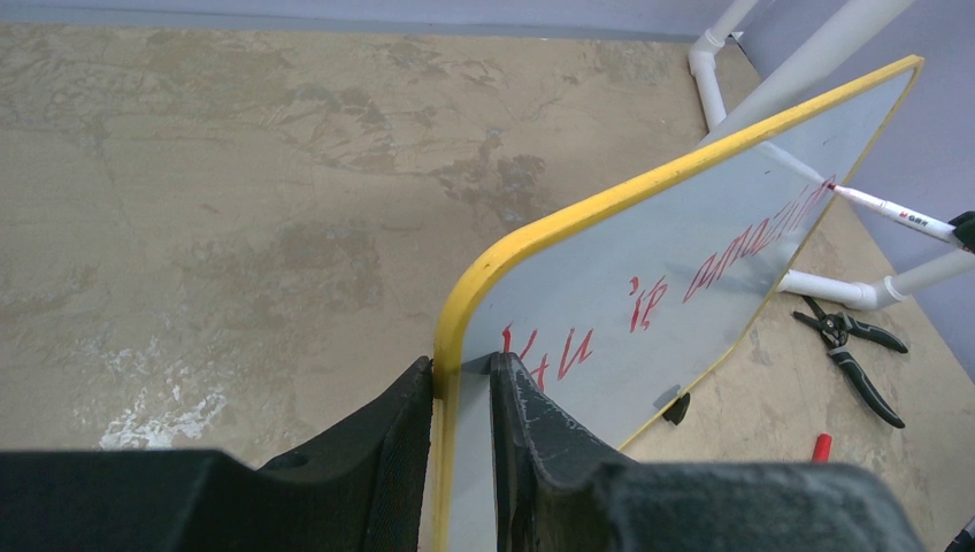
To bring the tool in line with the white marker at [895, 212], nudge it right.
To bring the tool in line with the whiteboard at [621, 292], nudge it right.
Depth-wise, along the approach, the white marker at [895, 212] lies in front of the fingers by 15.2 centimetres.
